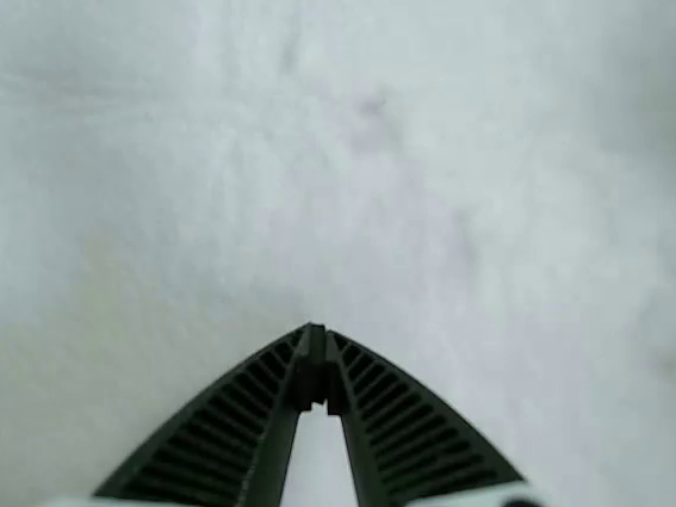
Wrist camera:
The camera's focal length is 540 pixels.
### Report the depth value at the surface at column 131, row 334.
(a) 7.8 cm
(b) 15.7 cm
(b) 15.7 cm

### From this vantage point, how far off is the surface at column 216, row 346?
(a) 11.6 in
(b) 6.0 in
(b) 6.0 in

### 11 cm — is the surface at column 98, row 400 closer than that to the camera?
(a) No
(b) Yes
(a) No

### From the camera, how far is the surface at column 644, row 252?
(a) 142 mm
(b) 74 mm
(a) 142 mm

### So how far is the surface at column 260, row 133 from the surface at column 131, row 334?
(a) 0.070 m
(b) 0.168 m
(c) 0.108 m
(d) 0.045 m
(a) 0.070 m

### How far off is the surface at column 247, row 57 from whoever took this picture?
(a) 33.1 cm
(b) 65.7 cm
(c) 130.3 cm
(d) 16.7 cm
(d) 16.7 cm

